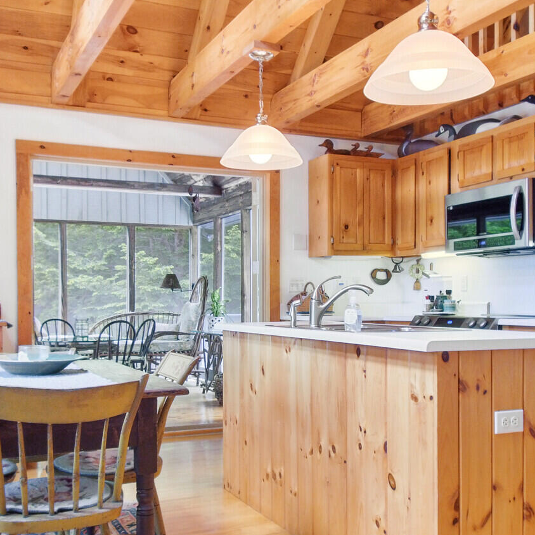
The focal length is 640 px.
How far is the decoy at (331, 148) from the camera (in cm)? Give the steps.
Endpoints: (323, 141), (350, 155)
Actual size ≈ 23.8 cm
Size in the image = √((350 − 323)² + (155 − 141)²) = 30 px
Depth = focal length × actual size / size in the image = 640 × 23.8 / 30 = 507.7 cm
